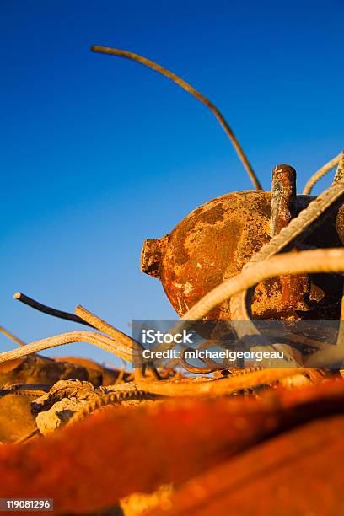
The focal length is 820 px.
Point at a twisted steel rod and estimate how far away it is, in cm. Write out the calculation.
Position in the image: (190, 92)
Edge pixels: (94, 45), (261, 188)
Size in the image = √((261 − 94)² + (188 − 45)²) = 220 px
Actual size ≈ 48.0 cm
Depth = focal length × actual size ÷ size in the image = 820 × 48.0 ÷ 220 = 178.9 cm
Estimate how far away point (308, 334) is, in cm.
152.3
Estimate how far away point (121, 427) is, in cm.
81.0
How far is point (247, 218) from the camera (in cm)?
157.6
